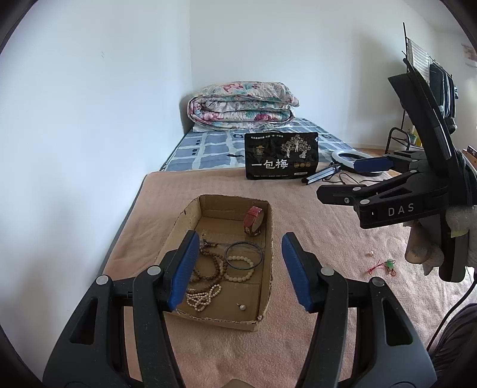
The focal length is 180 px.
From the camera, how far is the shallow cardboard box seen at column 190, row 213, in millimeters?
386 mm
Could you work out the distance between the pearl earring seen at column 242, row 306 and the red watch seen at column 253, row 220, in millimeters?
163 mm
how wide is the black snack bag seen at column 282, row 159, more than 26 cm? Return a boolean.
false
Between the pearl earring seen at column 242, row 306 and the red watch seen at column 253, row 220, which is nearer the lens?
the pearl earring
